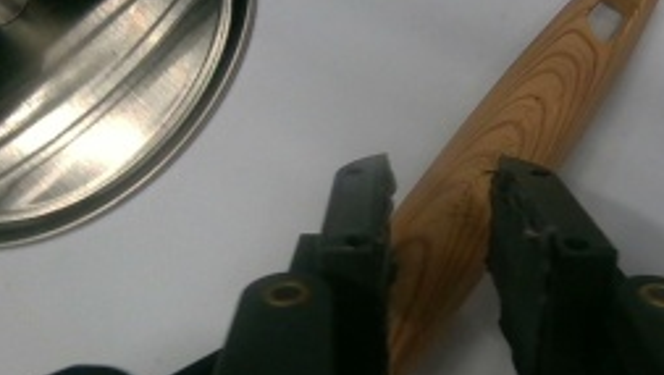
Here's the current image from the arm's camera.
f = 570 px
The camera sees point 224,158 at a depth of 17 centimeters.
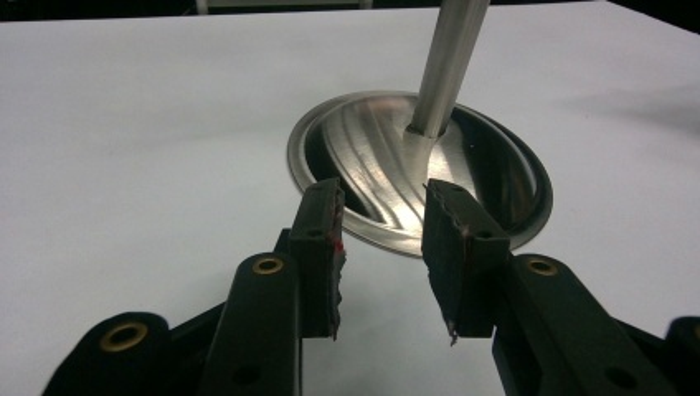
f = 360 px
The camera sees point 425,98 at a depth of 18 centimeters.
